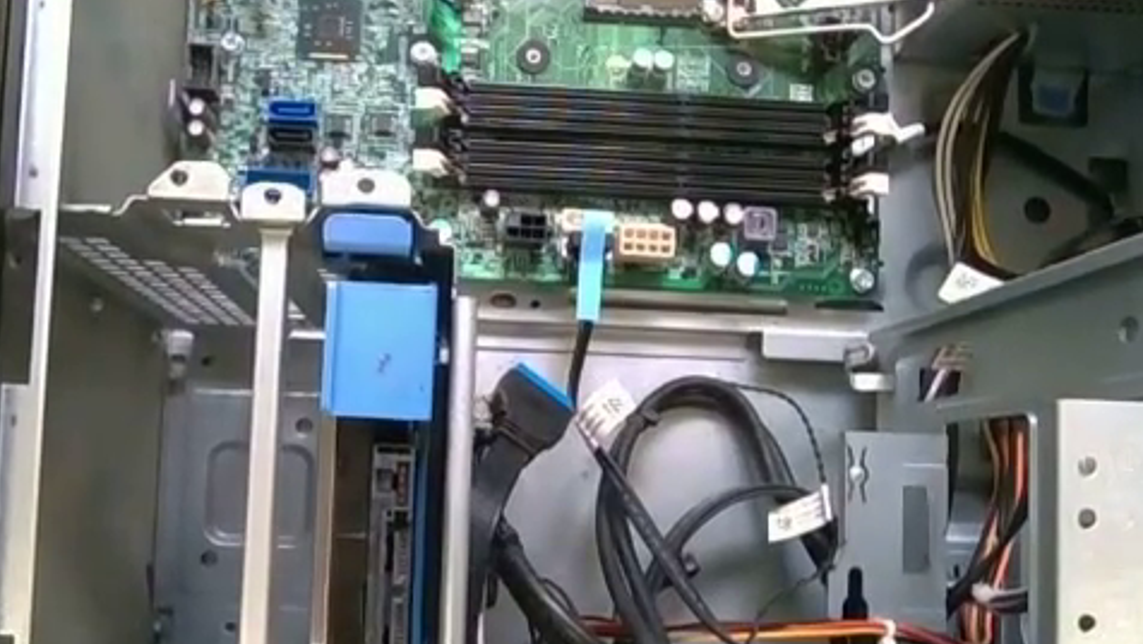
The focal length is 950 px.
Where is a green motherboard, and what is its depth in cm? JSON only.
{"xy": [313, 15], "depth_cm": 33.0}
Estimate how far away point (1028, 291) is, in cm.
24.1
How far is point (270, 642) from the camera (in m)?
0.186
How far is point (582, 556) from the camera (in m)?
0.337
